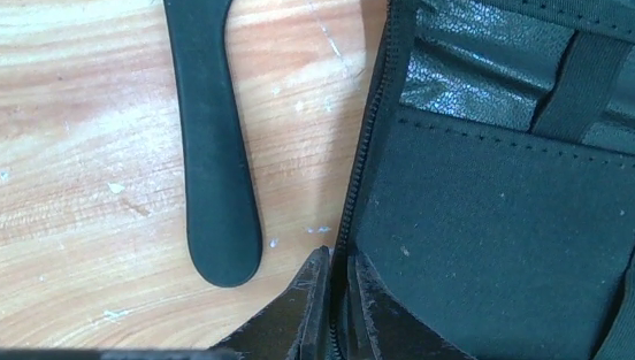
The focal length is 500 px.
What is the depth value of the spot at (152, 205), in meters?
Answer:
Roughly 0.145 m.
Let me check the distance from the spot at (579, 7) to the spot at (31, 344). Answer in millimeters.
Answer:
Roughly 186 mm.
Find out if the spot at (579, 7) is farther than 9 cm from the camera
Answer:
Yes.
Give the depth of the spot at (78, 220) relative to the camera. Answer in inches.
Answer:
Roughly 5.6 in.
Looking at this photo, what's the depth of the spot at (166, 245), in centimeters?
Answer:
Roughly 14.8 cm.
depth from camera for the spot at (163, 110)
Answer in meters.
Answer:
Roughly 0.138 m.
